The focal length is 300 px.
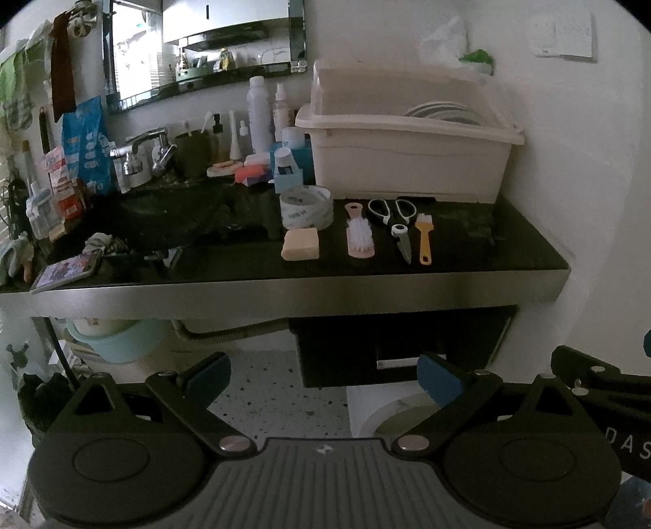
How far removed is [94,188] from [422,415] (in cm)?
111.8

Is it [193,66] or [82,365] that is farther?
[82,365]

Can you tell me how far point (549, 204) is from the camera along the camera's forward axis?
422 mm

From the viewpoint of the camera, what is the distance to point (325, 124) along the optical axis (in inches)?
16.79

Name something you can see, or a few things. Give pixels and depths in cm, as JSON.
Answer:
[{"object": "beige soap bar", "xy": [300, 243], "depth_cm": 39.8}, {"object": "phone", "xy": [67, 270], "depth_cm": 39.2}, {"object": "yellow brush", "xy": [424, 238], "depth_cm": 42.9}, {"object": "tape roll", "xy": [305, 206], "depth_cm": 42.9}, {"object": "tap", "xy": [162, 139], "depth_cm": 64.5}, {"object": "cream dish-rack box", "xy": [407, 150], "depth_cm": 47.4}]

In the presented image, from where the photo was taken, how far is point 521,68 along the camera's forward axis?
0.393 m

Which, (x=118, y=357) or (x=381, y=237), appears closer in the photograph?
(x=381, y=237)

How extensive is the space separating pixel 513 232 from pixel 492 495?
534 millimetres

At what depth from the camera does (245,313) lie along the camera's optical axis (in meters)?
0.409

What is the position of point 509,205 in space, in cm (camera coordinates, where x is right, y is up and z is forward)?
(38.6, 16.9, 54.4)

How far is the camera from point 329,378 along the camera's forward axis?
0.622m

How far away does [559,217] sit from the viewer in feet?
1.311

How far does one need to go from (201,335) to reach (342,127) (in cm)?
68.7

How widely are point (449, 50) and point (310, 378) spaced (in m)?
0.880

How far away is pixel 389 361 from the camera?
56.2 cm

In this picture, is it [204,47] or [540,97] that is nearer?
[540,97]

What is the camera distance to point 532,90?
1.263 feet

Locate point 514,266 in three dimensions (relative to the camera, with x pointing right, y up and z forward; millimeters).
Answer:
(274, 26, 384)
